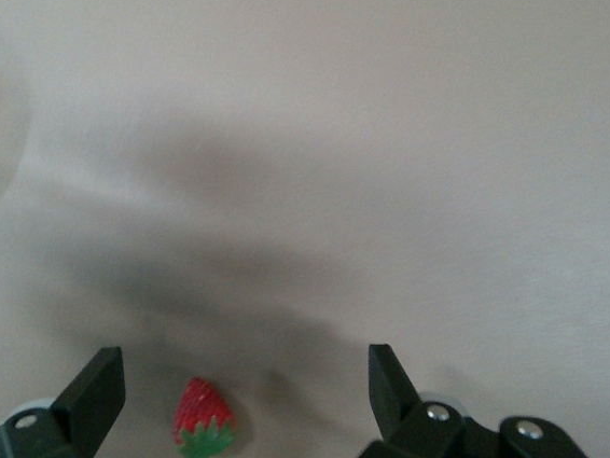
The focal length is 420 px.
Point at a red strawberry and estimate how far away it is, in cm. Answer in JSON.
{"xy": [205, 422], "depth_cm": 20.6}
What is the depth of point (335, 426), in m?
0.200
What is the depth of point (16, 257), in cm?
27.1
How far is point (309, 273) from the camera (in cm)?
21.8
